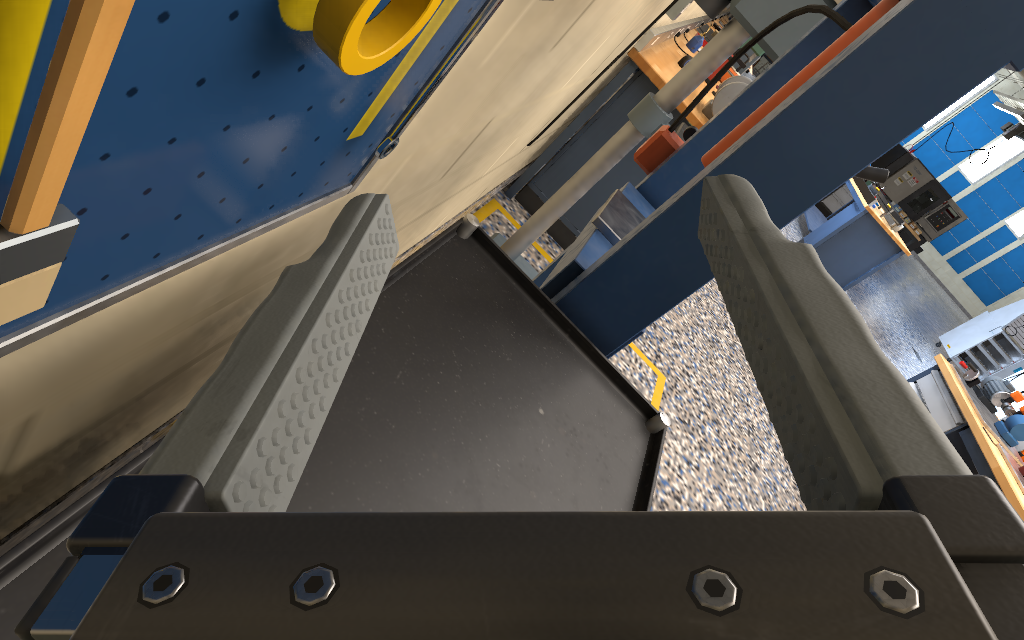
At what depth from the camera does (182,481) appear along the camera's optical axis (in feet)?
0.27

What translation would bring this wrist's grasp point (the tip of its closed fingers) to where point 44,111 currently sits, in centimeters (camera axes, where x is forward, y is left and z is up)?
(8.0, 19.3, 5.4)

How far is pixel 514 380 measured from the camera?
80.3cm

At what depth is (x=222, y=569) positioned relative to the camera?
0.201 feet

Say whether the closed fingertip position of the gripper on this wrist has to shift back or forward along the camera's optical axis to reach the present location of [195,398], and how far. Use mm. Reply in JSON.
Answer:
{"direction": "back", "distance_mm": 66}

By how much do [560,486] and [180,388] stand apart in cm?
74.2

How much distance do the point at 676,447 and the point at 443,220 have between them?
1.45m

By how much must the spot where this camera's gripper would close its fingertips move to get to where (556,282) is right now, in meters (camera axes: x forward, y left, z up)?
(0.878, -0.066, 0.035)

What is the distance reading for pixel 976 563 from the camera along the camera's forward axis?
0.07m

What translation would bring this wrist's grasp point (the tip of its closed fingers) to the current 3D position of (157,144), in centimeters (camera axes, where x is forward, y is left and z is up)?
(23.1, 23.5, 8.4)

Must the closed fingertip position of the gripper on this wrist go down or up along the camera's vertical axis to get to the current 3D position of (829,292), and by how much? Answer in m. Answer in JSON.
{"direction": "down", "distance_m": 0.023}

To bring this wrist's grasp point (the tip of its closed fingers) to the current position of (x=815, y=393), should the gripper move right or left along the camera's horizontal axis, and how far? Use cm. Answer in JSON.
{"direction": "right", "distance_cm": 3.5}

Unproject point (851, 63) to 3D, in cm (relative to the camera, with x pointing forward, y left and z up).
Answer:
(71.8, -39.2, 29.7)

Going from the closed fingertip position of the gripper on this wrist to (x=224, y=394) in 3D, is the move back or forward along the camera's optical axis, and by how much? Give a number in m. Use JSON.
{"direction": "back", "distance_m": 0.066}

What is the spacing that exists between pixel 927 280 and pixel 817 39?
21977 millimetres

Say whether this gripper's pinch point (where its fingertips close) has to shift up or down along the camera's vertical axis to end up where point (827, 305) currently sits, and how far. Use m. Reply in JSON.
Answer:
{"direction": "down", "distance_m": 0.026}

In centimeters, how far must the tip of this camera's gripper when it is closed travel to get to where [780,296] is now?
7.2

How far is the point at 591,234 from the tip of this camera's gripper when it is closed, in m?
0.98

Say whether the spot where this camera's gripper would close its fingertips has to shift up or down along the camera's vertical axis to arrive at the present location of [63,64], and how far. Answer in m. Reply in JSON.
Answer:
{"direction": "up", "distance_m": 0.067}

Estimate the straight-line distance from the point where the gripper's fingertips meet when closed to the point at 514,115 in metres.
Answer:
1.51
